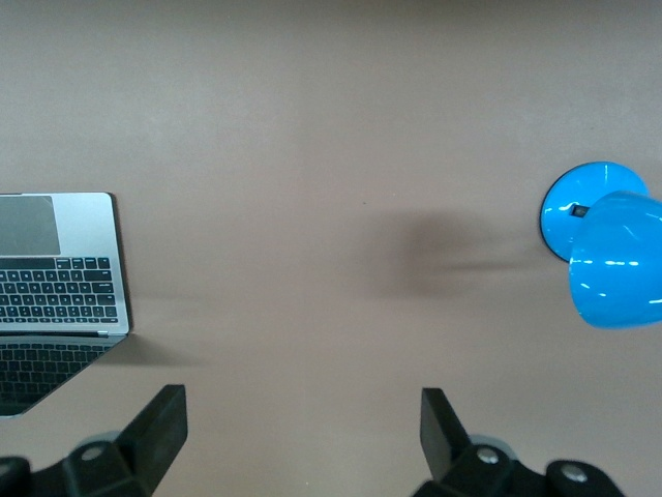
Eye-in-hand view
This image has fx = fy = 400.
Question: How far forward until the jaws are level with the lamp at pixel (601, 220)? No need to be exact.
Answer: 6 inches

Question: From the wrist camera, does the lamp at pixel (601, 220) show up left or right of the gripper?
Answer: right

